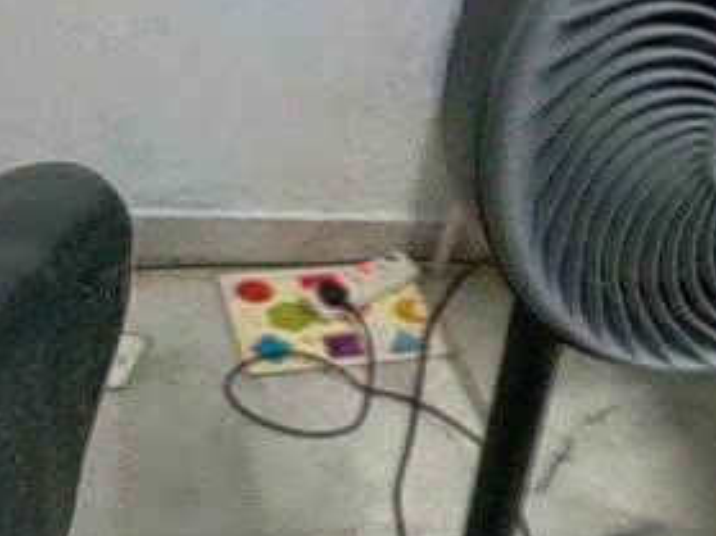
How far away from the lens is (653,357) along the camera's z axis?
0.52 metres

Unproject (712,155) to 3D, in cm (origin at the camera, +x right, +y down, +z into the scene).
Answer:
(16.0, -5.1, 46.7)

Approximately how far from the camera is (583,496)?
1163 millimetres

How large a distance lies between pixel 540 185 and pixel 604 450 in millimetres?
822

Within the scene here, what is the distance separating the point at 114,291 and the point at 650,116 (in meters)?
0.39

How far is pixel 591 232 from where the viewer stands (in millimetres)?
481

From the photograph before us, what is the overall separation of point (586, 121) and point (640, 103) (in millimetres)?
25

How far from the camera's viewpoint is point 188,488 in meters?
1.10

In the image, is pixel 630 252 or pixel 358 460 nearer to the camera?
pixel 630 252

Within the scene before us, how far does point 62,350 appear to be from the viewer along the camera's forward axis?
8.3cm

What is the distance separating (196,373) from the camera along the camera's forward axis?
1.24 m

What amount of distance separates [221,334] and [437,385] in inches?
10.55

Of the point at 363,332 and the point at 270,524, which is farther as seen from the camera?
the point at 363,332

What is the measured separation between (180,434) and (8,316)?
1.11 m

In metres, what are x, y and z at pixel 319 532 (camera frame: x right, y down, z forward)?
(-0.037, 0.264, 1.086)

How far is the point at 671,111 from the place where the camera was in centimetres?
45.5

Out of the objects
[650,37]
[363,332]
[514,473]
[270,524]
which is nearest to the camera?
[650,37]

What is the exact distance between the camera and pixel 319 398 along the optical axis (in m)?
1.23

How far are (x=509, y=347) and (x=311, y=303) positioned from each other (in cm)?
70.4

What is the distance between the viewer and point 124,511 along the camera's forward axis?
1.07 metres

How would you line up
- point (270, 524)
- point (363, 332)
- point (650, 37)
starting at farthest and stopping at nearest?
point (363, 332)
point (270, 524)
point (650, 37)

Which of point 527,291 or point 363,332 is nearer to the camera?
point 527,291

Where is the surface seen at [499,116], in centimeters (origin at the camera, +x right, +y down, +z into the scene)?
(6.1, -6.5, 44.6)
